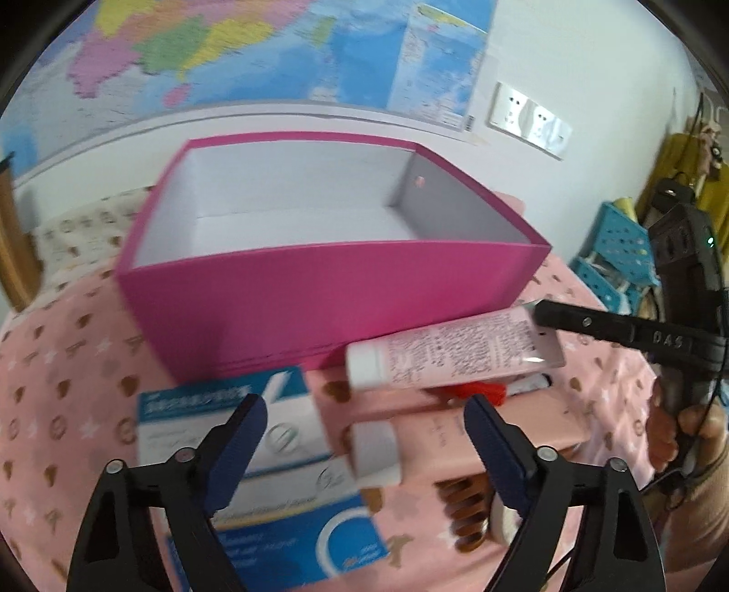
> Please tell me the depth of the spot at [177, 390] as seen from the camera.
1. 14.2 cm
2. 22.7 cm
1. 14.2 cm
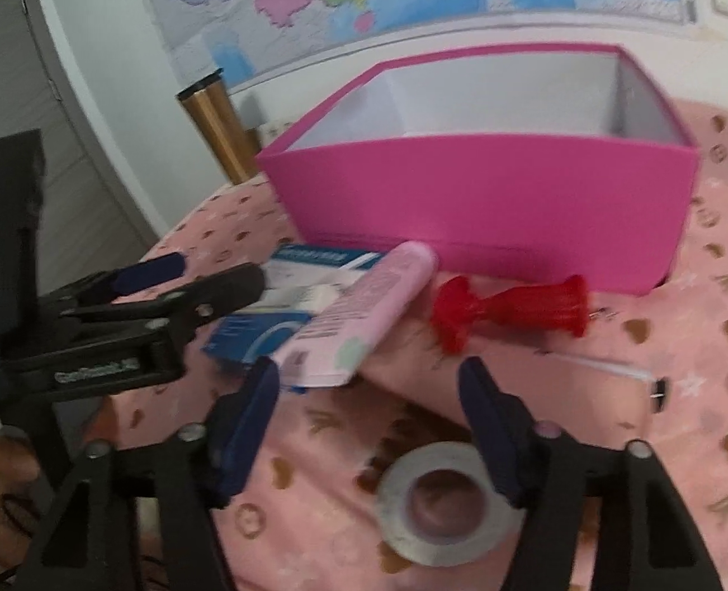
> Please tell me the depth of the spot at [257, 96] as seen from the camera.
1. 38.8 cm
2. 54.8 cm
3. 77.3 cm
2. 54.8 cm
